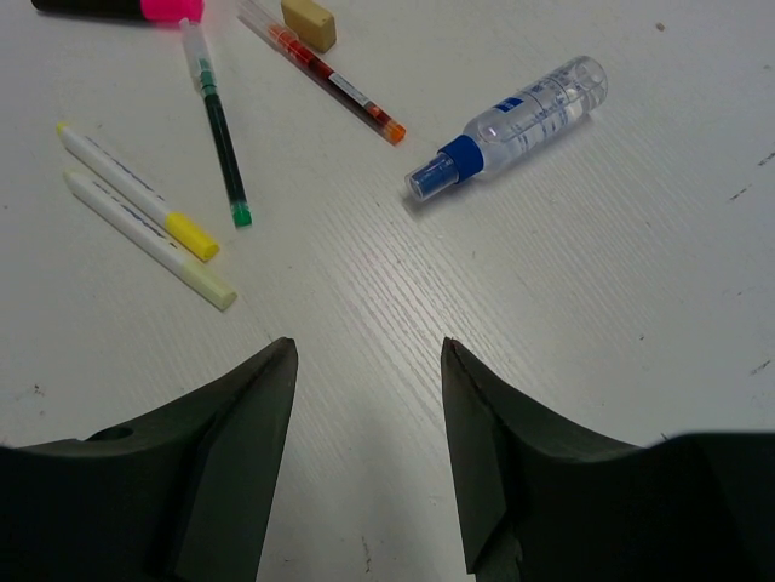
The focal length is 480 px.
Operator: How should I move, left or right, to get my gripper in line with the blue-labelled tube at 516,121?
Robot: Right, judging by the image.
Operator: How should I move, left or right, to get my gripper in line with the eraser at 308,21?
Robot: Left, judging by the image.
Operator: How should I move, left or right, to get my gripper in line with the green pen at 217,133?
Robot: Left, judging by the image.
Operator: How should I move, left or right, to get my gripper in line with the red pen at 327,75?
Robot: Left, judging by the image.
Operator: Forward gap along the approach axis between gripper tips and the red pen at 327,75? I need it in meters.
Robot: Roughly 0.205 m.
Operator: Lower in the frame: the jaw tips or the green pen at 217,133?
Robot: In the frame, the jaw tips appear lower than the green pen at 217,133.
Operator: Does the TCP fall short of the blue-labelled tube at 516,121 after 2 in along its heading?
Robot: yes
